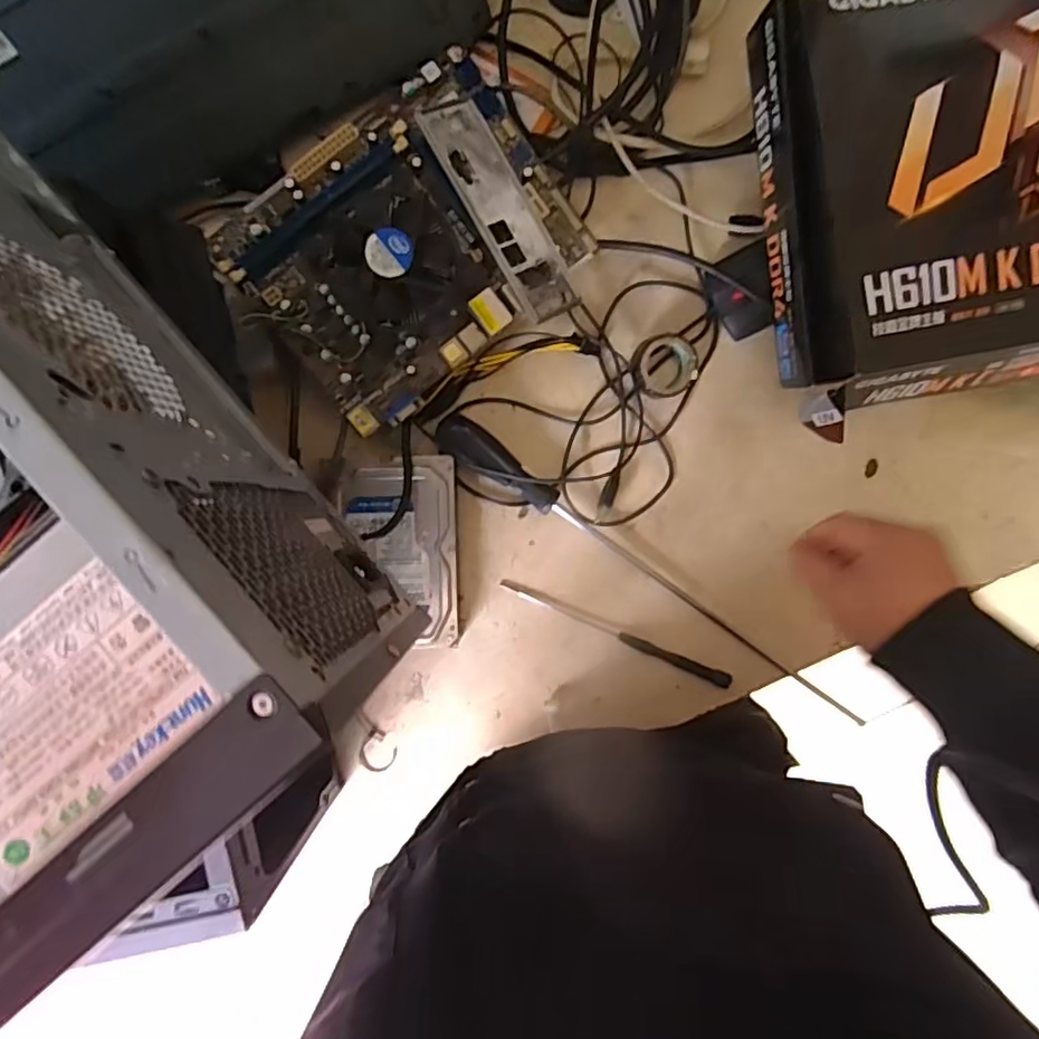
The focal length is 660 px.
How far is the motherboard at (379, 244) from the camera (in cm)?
45.0
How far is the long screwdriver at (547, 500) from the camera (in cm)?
49.9
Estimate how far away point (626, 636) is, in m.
0.514
